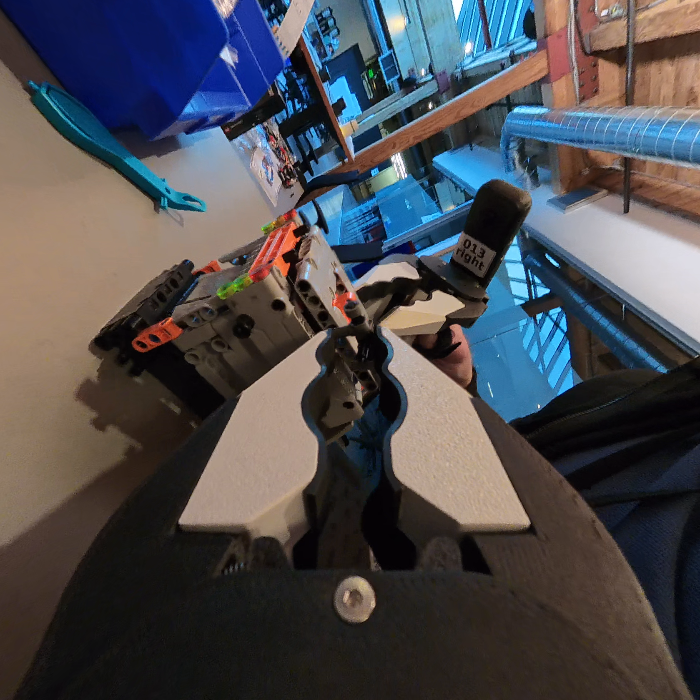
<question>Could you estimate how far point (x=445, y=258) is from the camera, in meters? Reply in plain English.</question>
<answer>In this image, the depth of point (x=445, y=258) is roughly 4.1 meters.</answer>
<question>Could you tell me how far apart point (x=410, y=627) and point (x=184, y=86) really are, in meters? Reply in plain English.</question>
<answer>The estimated distance from point (x=184, y=86) to point (x=410, y=627) is 0.3 meters.</answer>
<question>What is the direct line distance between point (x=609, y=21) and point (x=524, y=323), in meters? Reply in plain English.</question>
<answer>Between point (x=609, y=21) and point (x=524, y=323), the distance is 2.5 meters.</answer>
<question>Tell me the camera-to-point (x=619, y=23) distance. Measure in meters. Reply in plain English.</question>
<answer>Point (x=619, y=23) is at a depth of 2.6 meters.</answer>
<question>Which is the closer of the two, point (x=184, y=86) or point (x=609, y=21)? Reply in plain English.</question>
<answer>Of point (x=184, y=86) and point (x=609, y=21), the one in front from the camera's view is point (x=184, y=86).</answer>
